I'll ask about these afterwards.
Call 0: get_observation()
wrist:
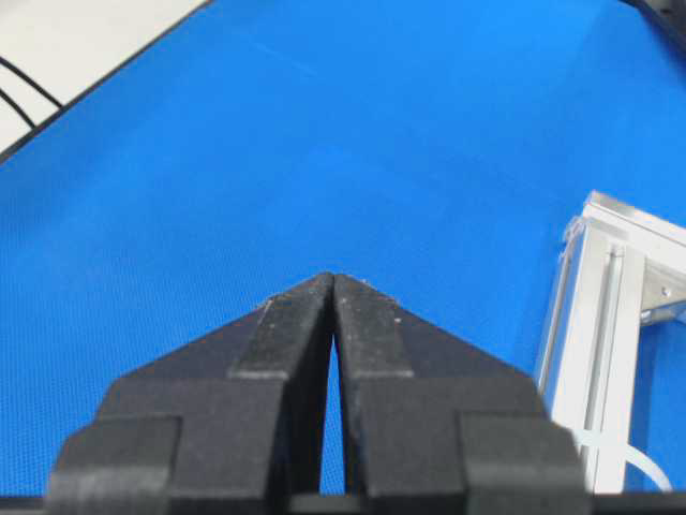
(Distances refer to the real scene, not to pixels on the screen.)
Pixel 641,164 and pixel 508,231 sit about one hundred twenty-one millimetres from each other.
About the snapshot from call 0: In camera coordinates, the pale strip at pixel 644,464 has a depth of one hundred seventy-eight millimetres.
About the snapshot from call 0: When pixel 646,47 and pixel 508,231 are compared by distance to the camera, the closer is pixel 508,231.
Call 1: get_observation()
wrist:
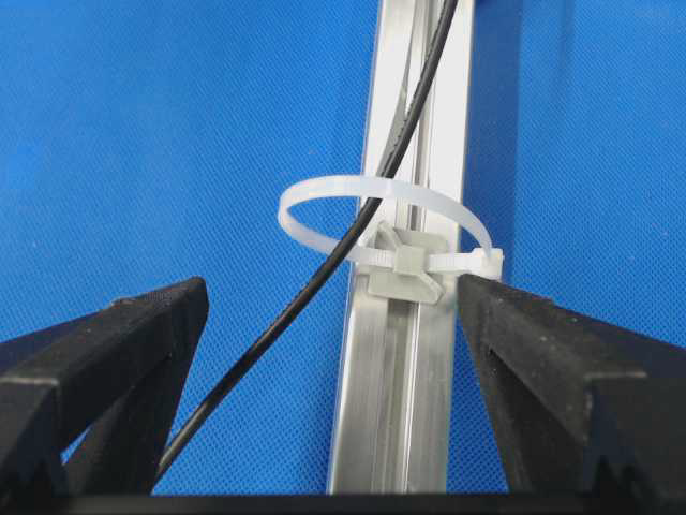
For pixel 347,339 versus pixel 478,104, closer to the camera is pixel 347,339.
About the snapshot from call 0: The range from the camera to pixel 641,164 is four hundred five millimetres.
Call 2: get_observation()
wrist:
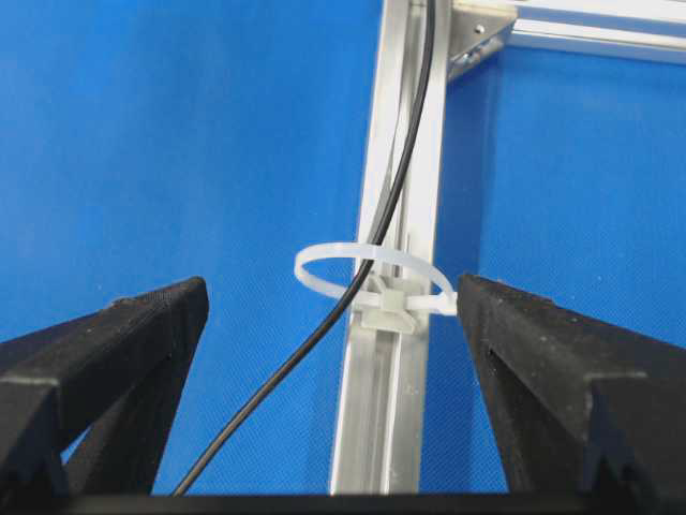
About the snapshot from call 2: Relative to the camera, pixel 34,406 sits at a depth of eighty-six millimetres.
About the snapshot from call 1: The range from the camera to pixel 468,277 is one hundred forty-seven millimetres.
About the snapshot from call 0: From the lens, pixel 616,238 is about three hundred thirteen millimetres away.
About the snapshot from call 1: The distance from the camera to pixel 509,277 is two hundred twenty-one millimetres.
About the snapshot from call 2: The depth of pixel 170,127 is three hundred eight millimetres.
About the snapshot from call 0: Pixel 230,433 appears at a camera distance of eighty millimetres.
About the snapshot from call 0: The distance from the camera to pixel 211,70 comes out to three hundred eighty millimetres.
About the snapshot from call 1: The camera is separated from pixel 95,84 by two hundred forty-one millimetres.
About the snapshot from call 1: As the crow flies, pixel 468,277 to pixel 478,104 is one hundred thirteen millimetres.
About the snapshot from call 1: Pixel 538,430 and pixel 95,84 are one hundred ninety-two millimetres apart.
